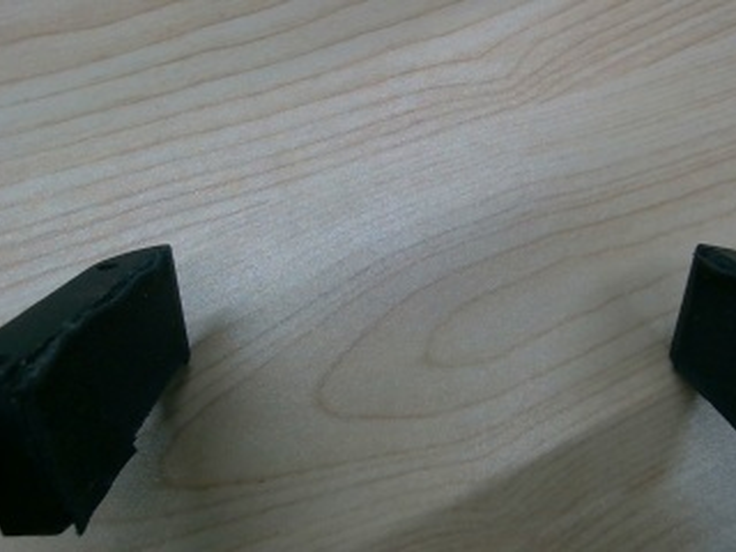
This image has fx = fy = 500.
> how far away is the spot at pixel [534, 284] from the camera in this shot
10.2 cm
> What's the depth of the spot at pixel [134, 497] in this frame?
9.0 cm
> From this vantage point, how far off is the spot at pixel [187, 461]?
9.2 cm
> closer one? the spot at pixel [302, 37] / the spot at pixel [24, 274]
the spot at pixel [24, 274]
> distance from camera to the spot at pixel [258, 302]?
10.3 cm
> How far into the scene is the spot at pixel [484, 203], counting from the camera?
11.0 cm
